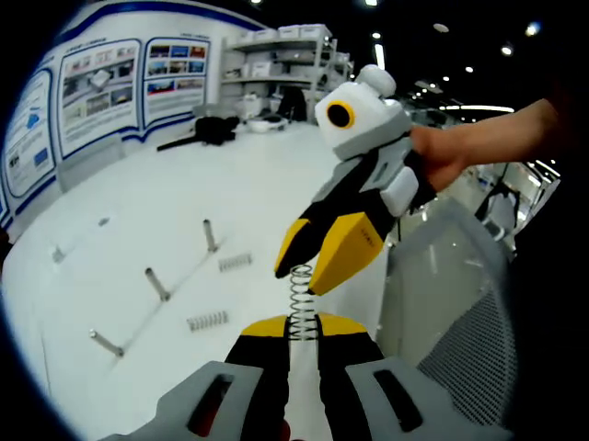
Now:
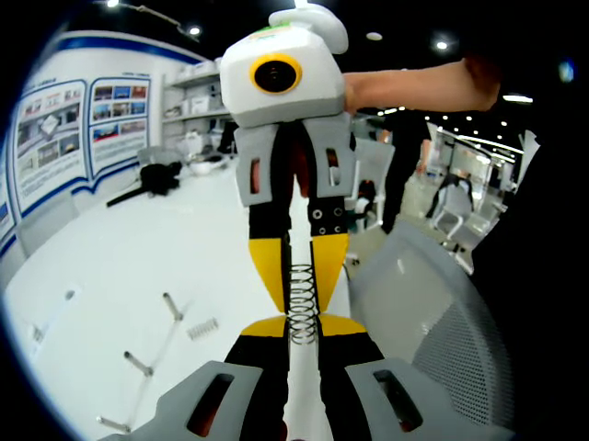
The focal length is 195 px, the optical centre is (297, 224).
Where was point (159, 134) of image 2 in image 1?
[217, 93]
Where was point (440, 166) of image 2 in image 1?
[492, 176]
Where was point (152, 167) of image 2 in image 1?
[208, 119]
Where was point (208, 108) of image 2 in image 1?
[269, 74]
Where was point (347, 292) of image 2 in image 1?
[386, 258]
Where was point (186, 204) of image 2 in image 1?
[240, 156]
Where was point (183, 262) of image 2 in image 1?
[229, 201]
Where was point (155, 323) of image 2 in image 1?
[187, 251]
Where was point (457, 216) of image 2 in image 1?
[500, 227]
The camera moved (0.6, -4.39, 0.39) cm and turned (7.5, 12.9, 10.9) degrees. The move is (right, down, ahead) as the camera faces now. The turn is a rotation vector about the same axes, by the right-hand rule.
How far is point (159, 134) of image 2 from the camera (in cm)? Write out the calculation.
Match in image 1: (217, 93)
Lens distortion: too large to triangulate
Estimated depth ≈ 200.0 cm
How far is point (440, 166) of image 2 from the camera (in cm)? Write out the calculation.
Match in image 1: (492, 176)
Lens distortion: too large to triangulate
Estimated depth ≈ 468.2 cm
